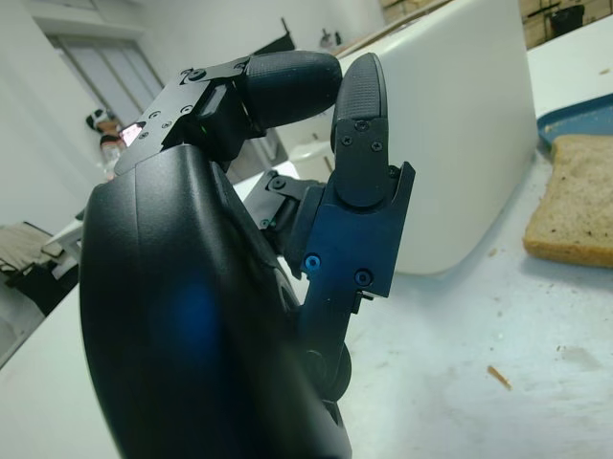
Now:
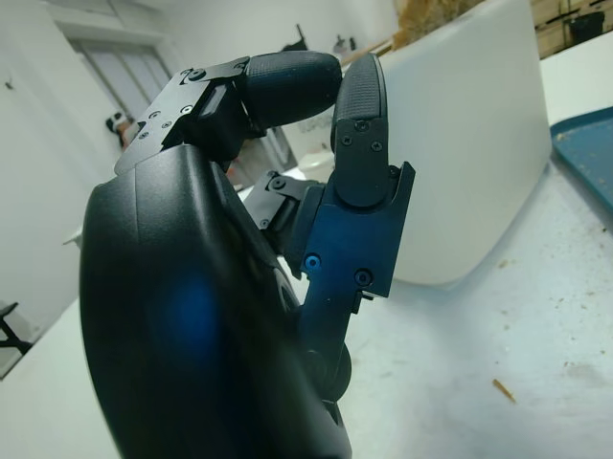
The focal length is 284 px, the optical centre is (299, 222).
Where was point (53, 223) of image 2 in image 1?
[34, 224]
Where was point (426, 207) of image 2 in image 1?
[419, 196]
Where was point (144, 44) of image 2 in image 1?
[124, 38]
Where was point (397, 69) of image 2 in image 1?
[388, 56]
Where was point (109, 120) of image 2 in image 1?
[89, 118]
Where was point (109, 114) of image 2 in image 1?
[90, 111]
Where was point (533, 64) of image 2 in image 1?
[520, 54]
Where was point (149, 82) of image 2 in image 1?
[131, 78]
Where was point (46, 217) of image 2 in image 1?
[27, 219]
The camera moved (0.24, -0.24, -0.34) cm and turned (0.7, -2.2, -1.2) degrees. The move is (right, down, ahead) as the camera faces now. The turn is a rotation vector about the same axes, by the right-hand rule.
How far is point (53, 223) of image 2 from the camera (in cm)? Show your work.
In image 1: (34, 224)
Lens distortion: small
Without the rotation = (34, 224) rotated by (-0.7, 2.2, 1.2) degrees = (54, 222)
Shift in x = 54 - 53 = 1 px, too small to triangulate
Depth by eye ≈ 172.5 cm
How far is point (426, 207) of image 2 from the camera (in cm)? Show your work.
In image 1: (419, 196)
Lens distortion: small
Without the rotation = (419, 196) rotated by (-0.7, 2.2, 1.2) degrees = (432, 202)
Shift in x = 432 - 426 = 6 px, too small to triangulate
Depth by eye ≈ 18.6 cm
